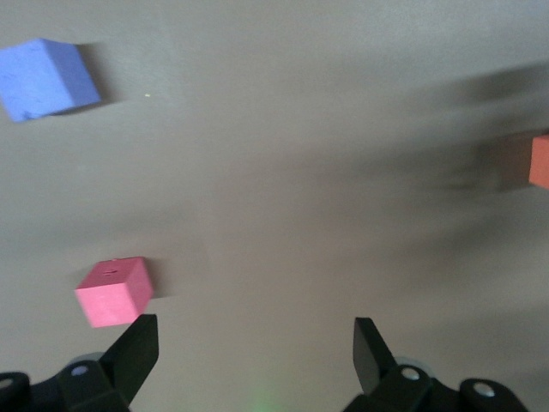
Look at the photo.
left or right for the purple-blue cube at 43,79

For the purple-blue cube at 43,79, it's left.

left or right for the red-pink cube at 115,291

For the red-pink cube at 115,291, it's left.

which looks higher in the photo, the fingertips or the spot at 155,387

The fingertips are higher in the photo.

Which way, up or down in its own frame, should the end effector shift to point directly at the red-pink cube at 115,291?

Shift down.

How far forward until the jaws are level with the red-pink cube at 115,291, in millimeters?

The red-pink cube at 115,291 is 225 mm ahead.

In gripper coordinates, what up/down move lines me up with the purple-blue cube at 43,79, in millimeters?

The gripper should go 168 mm up.

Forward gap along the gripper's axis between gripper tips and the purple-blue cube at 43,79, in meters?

Roughly 0.151 m.

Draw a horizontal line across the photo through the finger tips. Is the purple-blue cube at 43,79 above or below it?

The purple-blue cube at 43,79 appears above the finger tips in the photo.

